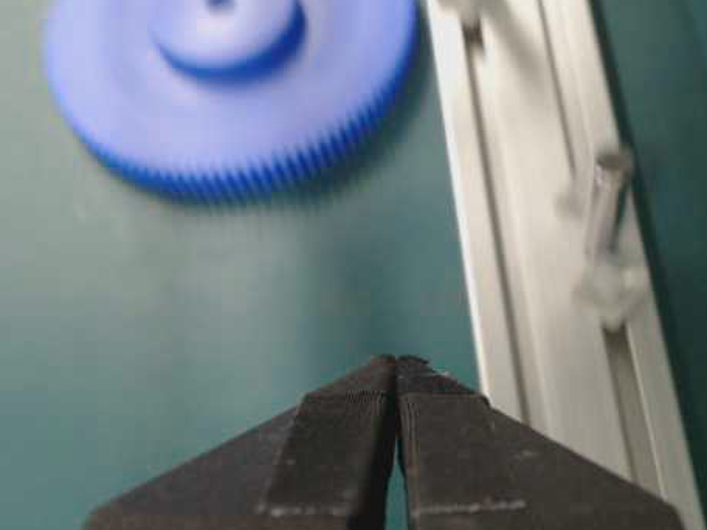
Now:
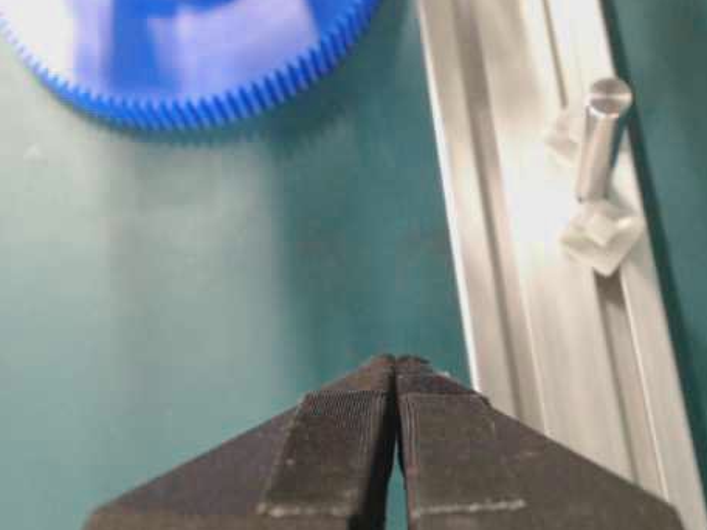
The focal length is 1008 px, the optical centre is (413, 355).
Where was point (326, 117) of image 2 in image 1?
[353, 184]
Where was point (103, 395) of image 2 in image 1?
[137, 435]
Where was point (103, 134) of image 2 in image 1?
[146, 197]
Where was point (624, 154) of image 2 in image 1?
[629, 219]
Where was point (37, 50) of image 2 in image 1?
[89, 121]
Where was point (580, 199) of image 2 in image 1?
[588, 257]
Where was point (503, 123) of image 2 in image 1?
[516, 188]
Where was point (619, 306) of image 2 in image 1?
[625, 355]
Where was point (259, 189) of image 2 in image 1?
[289, 248]
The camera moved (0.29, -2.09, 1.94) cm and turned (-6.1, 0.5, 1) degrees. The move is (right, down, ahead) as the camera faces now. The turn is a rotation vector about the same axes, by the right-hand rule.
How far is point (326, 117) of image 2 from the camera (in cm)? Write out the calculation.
Same point in image 1: (353, 184)
Lens distortion: small
Without the rotation = (353, 184) rotated by (6.1, -0.5, -1) degrees = (339, 72)
Shift in y = 72 - 117 = -45 px
Pixels from centre = 72 - 355 = -283 px
Depth = (focal length * move down - pixels from centre * move ahead) / shift = (1008 * (-2.09) - (-283) * 1.94) / (-45) = (-2106.72 - (-549.02)) / (-45) = -1557.7 / (-45) = 34.6 cm
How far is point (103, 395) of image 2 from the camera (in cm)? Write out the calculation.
Same point in image 1: (137, 435)
Lens distortion: small
Without the rotation = (137, 435) rotated by (6.1, -0.5, -1) degrees = (129, 332)
Shift in y = 332 - 395 = -63 px
Pixels from centre = 332 - 355 = -23 px
Depth = (focal length * move down - pixels from centre * move ahead) / shift = (1008 * (-2.09) - (-23) * 1.94) / (-63) = (-2106.72 - (-44.62)) / (-63) = -2062.1 / (-63) = 32.7 cm
